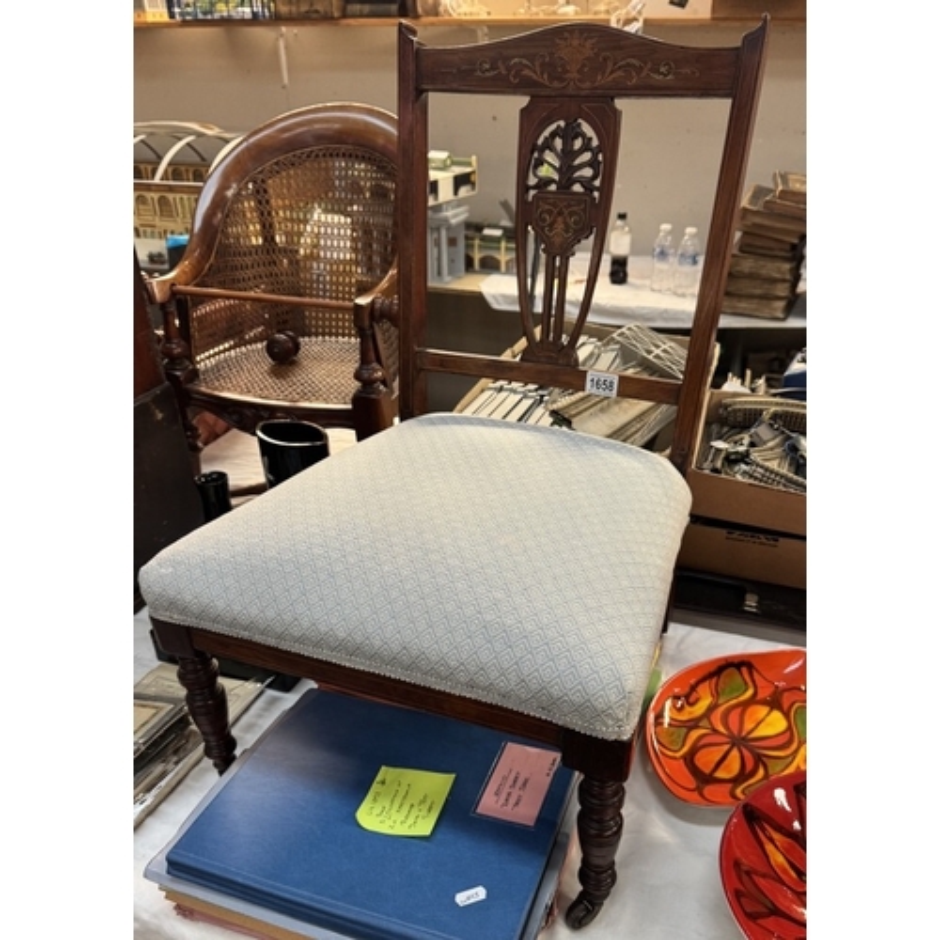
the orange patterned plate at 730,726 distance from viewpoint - 125.8 centimeters.
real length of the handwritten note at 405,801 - 9.6 centimeters.
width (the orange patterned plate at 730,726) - 19.3 centimeters.
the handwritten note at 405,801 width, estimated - 6.8 centimeters.
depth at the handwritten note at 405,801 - 110.2 centimeters.
